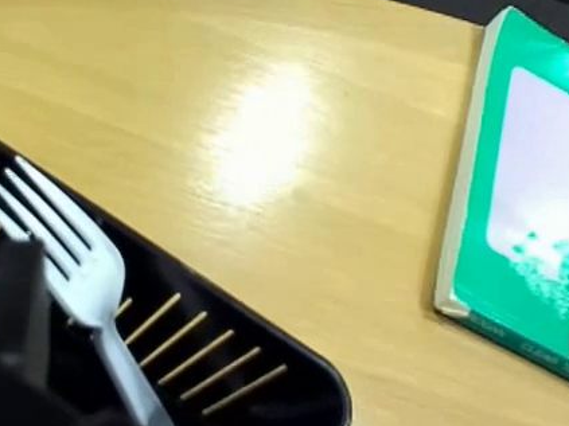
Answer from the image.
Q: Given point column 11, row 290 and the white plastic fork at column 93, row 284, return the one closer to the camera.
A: point column 11, row 290
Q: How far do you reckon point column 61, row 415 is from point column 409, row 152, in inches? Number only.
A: 17.7
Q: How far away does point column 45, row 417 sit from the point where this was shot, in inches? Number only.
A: 4.0
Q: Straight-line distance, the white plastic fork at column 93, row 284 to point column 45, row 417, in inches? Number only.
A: 7.9
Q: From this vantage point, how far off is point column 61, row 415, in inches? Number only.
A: 4.1
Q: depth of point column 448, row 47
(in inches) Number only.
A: 23.1
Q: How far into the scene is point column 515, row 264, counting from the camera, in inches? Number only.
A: 20.5
